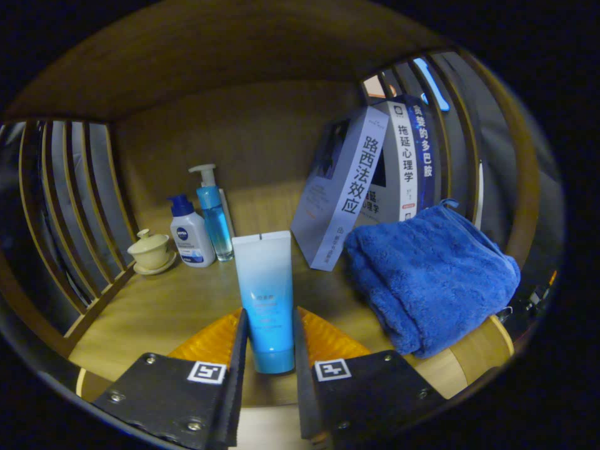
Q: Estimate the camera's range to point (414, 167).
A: Maybe 246 mm.
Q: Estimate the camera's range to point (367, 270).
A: Maybe 201 mm.
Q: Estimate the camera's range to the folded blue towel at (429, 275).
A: Maybe 149 mm.
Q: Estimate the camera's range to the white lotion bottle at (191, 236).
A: Maybe 297 mm.
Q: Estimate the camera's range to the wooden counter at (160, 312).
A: Maybe 200 mm.
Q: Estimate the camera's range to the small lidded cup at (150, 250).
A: Maybe 275 mm.
